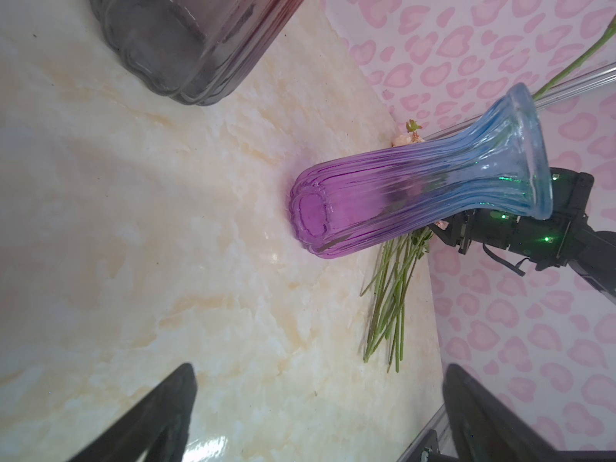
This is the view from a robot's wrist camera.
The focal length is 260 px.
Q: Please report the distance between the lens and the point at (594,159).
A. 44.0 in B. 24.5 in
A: B. 24.5 in
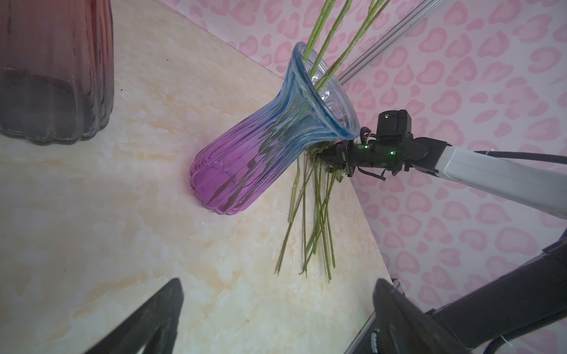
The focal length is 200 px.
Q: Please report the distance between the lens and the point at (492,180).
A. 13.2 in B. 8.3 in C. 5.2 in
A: A. 13.2 in
